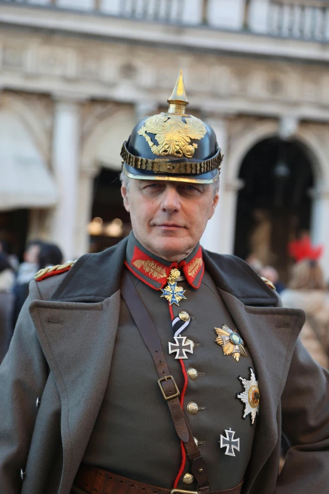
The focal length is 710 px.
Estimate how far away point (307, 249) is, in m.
5.37
